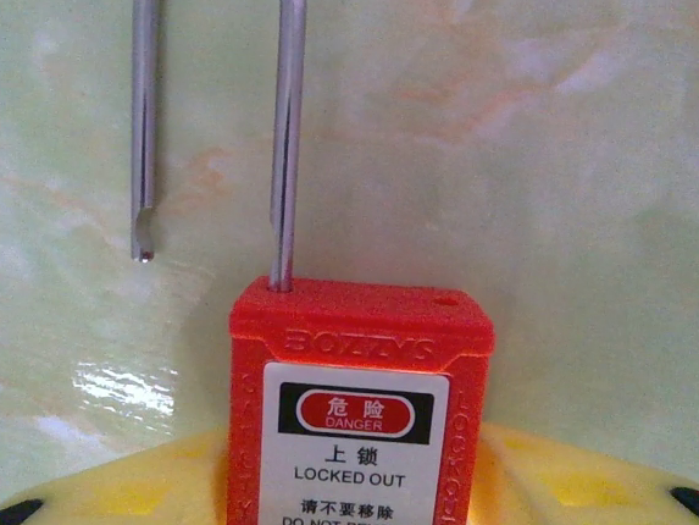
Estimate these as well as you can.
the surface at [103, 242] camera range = 9 centimetres.
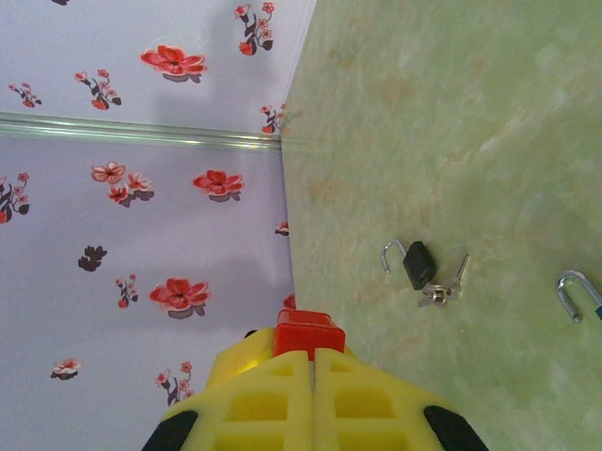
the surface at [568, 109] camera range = 19 centimetres.
